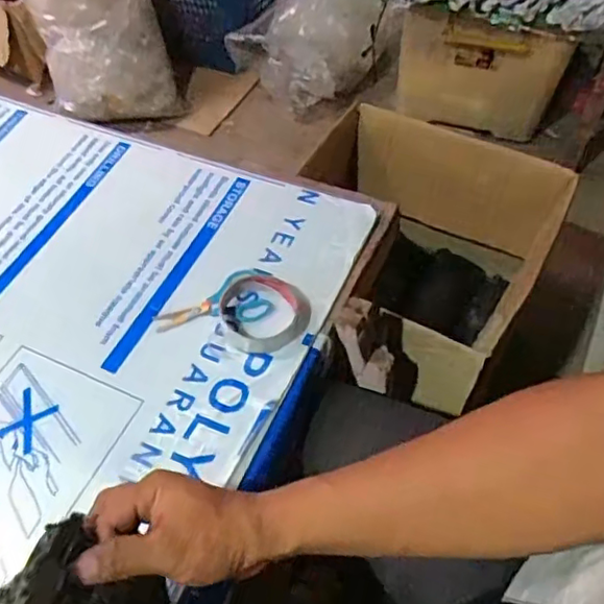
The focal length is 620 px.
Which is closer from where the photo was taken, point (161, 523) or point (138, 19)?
point (161, 523)

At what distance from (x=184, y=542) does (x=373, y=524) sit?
4.42 inches

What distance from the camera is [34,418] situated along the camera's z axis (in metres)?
0.589

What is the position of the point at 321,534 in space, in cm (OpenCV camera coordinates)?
(1.1, 13.8, 37.7)

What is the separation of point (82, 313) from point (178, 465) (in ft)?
0.690

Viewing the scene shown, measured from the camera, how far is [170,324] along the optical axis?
647 mm

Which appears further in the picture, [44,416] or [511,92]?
[511,92]

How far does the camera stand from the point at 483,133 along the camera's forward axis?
4.849ft

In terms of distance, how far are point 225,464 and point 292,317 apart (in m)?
0.166

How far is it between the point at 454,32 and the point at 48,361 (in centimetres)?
103.7

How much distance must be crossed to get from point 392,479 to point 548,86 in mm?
1209

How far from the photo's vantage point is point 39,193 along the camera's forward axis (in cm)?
76.6

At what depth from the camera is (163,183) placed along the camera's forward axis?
76.6 cm

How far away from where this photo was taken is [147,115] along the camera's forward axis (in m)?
1.473

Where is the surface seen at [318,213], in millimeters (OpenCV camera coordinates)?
(18, -105, 731)

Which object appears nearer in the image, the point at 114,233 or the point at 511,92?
the point at 114,233

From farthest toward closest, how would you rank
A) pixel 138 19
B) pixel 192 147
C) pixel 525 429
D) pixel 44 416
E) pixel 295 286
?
pixel 192 147, pixel 138 19, pixel 295 286, pixel 44 416, pixel 525 429

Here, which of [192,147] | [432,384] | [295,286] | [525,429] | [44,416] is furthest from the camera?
[192,147]

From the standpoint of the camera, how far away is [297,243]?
70.4 cm

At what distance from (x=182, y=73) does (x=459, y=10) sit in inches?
26.71

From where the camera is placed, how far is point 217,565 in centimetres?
36.7

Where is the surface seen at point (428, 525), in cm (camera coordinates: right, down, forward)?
(7.2, 12.9, 37.3)

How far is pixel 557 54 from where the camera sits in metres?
1.260
